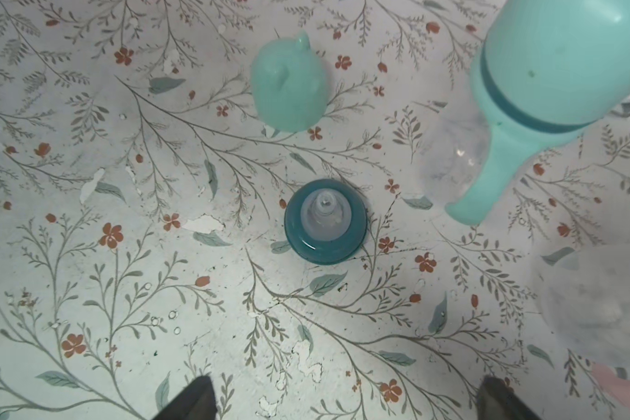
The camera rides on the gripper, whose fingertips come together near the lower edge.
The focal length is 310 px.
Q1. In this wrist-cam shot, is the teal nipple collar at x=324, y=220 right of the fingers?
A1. no

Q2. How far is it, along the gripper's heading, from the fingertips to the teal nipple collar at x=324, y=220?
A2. 14.4 centimeters

